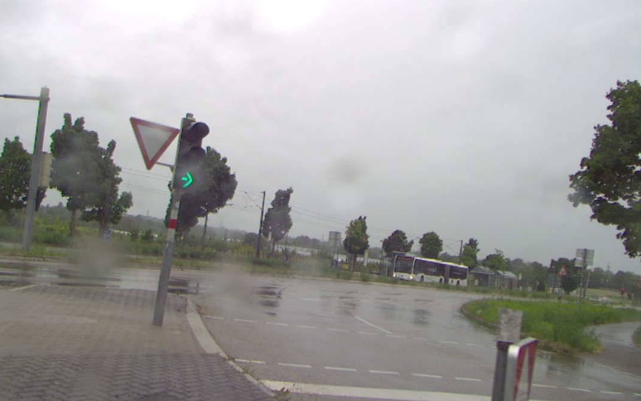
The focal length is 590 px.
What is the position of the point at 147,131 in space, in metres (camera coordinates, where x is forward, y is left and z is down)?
(9.29, 2.74, -1.03)

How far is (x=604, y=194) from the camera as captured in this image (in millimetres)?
20451

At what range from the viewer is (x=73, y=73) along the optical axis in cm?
888

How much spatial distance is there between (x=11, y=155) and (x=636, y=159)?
52.0 metres

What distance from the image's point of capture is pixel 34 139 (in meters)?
19.8

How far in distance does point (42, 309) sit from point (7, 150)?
170 feet

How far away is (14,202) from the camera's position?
181ft

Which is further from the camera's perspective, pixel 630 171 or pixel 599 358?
pixel 630 171

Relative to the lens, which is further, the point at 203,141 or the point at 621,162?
the point at 621,162

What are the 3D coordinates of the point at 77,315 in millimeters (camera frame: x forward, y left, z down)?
(9205, 3893, 1768)

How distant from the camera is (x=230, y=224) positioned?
9.62m

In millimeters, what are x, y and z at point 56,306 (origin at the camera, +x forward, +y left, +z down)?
(9800, 4529, 1750)

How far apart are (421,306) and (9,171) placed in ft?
146

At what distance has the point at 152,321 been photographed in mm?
9819

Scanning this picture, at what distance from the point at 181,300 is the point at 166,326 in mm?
3077

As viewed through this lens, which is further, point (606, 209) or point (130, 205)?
point (130, 205)

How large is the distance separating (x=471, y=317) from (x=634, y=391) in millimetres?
11705

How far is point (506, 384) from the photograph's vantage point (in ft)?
30.2

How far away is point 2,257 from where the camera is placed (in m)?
18.0

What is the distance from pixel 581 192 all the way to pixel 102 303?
16368 millimetres

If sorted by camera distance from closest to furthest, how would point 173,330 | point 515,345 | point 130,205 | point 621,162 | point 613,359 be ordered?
point 173,330 < point 613,359 < point 515,345 < point 621,162 < point 130,205

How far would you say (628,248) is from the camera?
26.7 meters

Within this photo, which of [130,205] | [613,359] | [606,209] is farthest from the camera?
[130,205]
